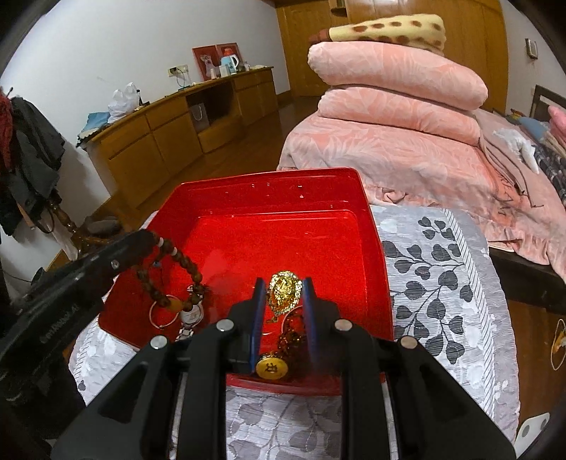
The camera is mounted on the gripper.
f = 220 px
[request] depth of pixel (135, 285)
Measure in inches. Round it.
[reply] 8 inches
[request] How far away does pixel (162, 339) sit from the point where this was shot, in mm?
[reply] 65 millimetres
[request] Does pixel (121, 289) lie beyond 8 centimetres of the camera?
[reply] yes
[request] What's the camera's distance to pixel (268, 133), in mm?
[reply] 1916 millimetres
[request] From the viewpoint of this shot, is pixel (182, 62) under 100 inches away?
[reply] yes
